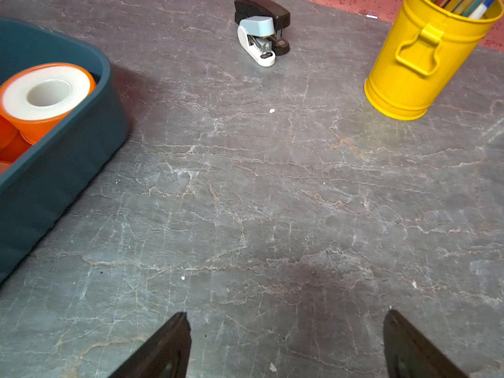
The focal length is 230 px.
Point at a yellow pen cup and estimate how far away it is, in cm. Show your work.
Position in the image: (418, 62)
Edge pixels: (395, 19), (458, 69)
Size in the image = √((458 - 395)² + (69 - 19)²) = 80 px
Actual size ≈ 8.4 cm
Depth = focal length · actual size / size in the image = 230 · 8.4 / 80 = 24.1 cm
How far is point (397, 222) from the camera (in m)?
0.23
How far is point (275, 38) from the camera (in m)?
0.33
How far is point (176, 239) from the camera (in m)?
0.20
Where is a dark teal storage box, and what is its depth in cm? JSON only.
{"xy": [36, 195], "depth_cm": 16.4}
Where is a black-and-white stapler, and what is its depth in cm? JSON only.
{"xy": [261, 38], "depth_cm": 30.8}
